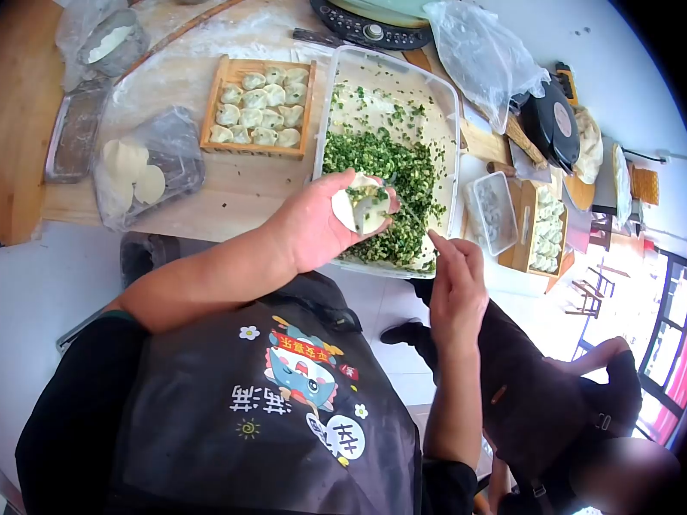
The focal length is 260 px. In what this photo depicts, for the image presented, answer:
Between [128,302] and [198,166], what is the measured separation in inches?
11.42

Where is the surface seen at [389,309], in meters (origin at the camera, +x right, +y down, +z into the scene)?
(0.250, 0.278, 1.395)

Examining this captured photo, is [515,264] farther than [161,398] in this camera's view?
Yes

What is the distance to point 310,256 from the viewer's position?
0.266m

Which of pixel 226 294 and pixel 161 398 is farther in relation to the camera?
pixel 226 294

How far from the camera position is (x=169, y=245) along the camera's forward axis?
36.15 inches

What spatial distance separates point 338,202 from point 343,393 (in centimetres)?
21.2

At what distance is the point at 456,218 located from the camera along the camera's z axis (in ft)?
1.734

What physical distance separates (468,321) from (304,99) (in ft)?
1.413

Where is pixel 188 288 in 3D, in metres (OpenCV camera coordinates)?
(-0.155, 0.030, 0.231)

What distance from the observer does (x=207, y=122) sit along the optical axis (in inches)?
14.21

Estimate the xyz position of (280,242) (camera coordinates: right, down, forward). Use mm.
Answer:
(-60, -15, 250)

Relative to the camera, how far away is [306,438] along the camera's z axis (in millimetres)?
139

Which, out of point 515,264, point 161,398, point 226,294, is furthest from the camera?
point 515,264

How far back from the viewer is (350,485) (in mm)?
121

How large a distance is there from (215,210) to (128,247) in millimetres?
767

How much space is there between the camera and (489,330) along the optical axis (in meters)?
0.759

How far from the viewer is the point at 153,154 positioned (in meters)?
0.378

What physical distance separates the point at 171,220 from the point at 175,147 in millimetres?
139

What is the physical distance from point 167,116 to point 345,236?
15.48 inches

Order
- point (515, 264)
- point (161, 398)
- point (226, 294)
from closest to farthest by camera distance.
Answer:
point (161, 398) < point (226, 294) < point (515, 264)

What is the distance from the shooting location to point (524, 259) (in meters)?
0.491
